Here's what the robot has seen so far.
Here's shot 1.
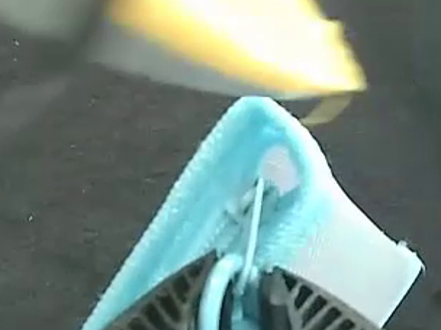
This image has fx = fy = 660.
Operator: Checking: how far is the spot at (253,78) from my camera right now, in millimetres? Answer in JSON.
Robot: {"answer_mm": 395}
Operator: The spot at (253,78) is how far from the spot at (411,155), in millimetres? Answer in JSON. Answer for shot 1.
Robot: {"answer_mm": 107}
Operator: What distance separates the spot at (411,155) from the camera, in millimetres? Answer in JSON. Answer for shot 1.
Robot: {"answer_mm": 391}
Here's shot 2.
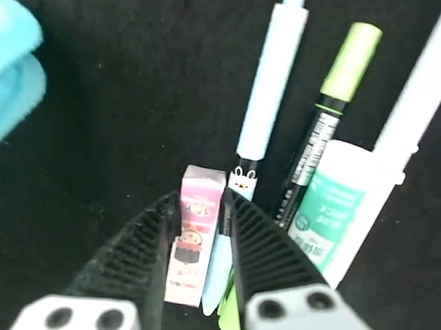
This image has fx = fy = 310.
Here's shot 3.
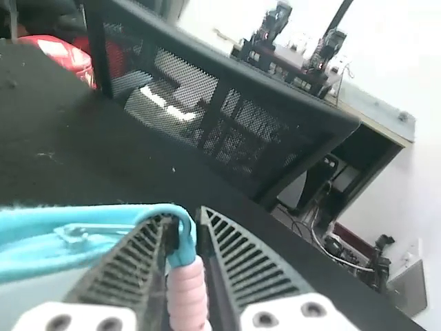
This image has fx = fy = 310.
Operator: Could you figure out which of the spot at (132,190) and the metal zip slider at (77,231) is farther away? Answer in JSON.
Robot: {"answer": "spot at (132,190)"}
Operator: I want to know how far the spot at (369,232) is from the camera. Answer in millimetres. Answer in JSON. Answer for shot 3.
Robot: {"answer_mm": 1563}
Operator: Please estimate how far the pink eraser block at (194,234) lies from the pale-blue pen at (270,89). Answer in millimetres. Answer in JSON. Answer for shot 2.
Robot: {"answer_mm": 66}
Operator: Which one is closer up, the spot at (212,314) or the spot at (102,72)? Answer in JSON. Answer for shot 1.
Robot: {"answer": "spot at (212,314)"}
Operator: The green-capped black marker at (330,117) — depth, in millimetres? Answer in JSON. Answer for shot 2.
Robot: {"answer_mm": 119}
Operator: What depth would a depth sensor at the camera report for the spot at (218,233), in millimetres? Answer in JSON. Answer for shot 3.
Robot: {"answer_mm": 113}
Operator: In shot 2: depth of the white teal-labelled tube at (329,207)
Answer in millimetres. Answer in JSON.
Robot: {"answer_mm": 120}
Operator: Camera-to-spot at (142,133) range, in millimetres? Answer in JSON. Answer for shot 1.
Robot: {"answer_mm": 359}
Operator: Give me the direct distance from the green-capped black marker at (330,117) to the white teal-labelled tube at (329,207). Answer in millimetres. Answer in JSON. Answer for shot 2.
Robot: {"answer_mm": 34}
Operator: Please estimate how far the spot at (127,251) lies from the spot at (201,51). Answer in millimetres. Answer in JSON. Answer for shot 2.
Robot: {"answer_mm": 74}
